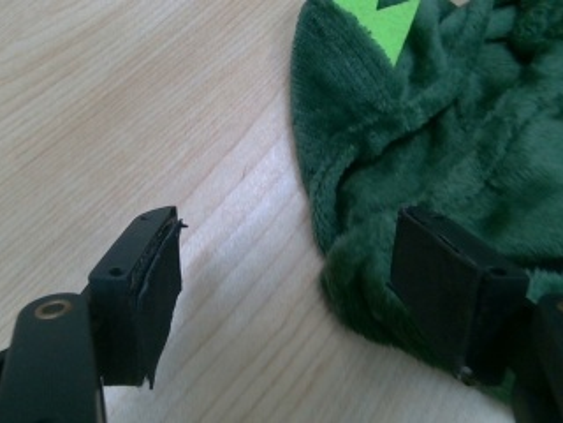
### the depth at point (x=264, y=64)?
0.16 meters

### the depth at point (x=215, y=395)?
0.12 meters

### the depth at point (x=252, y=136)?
0.15 meters

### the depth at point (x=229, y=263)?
0.14 meters

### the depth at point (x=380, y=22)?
0.14 meters

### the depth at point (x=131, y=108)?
0.15 meters

